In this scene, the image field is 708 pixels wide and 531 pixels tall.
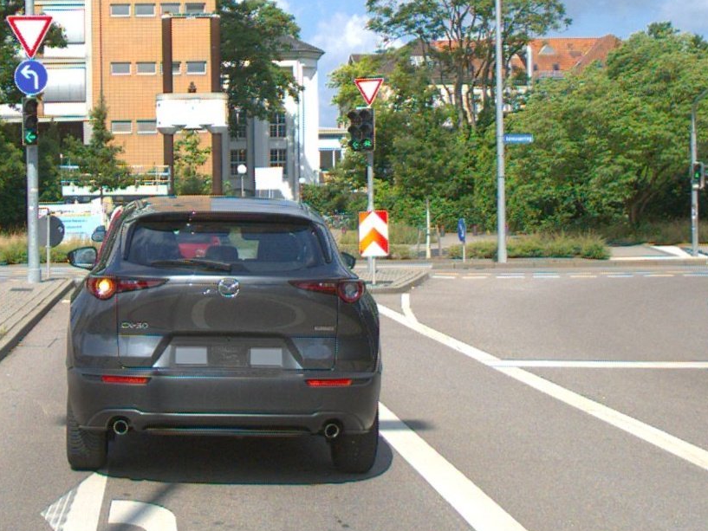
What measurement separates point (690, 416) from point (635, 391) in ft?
4.68

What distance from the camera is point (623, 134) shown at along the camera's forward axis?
187 ft

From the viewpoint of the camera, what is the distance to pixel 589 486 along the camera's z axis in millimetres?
7963

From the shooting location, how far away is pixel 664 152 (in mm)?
54133

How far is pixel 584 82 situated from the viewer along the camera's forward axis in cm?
5807

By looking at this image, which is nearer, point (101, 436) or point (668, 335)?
point (101, 436)

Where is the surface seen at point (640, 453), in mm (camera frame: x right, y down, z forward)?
(1766, 1109, 9074)

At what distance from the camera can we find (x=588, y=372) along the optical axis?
13.3 metres

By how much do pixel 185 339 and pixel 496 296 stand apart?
16606 mm

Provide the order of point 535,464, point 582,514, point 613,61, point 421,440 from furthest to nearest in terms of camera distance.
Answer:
point 613,61 > point 421,440 > point 535,464 > point 582,514

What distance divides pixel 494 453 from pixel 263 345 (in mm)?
2167

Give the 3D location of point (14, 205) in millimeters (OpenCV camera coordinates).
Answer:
(-16949, -2811, 68594)

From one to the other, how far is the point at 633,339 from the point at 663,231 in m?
44.7

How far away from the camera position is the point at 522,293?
24433mm

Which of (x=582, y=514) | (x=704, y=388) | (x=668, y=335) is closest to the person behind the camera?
(x=582, y=514)

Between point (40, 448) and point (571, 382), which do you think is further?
point (571, 382)

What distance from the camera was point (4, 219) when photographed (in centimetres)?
6857

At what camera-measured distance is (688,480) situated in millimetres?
8209

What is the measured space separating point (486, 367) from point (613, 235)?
158 ft

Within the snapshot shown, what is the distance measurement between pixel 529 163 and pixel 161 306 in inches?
2046

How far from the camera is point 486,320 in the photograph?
761 inches

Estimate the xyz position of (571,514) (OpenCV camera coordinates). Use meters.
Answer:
(1.07, 1.18, 7.25)

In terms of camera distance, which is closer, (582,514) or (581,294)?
(582,514)
